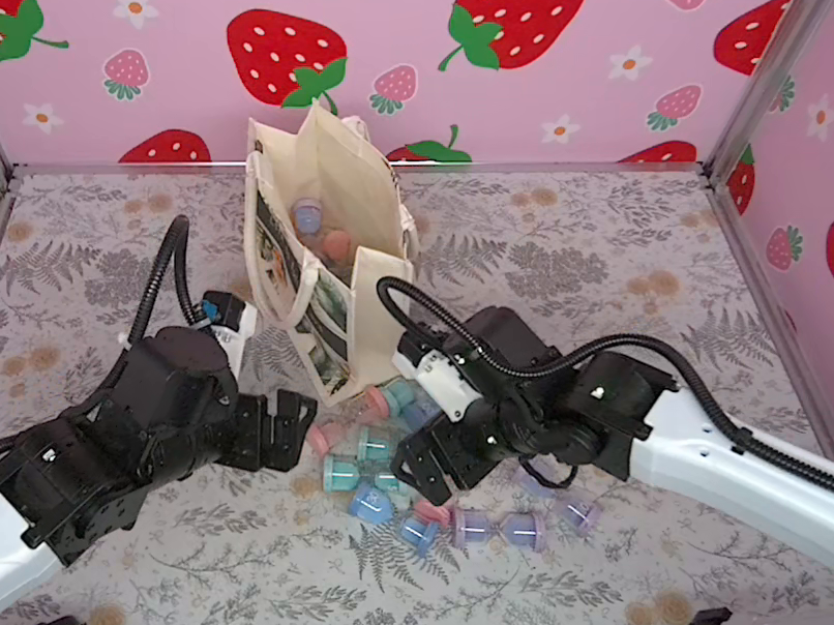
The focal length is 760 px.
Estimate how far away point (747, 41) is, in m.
1.103
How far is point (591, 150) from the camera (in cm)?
125.9
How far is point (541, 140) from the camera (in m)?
1.241
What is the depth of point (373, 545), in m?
0.859
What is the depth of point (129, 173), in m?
1.232
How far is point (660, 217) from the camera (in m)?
1.178
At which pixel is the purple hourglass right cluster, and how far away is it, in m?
(595, 523), 0.858 m
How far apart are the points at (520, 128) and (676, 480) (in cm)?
79.3
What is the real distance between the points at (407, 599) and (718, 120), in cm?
89.0
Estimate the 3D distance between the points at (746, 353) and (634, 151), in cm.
38.9
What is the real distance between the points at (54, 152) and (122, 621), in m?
0.743
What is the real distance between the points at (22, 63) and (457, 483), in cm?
86.0
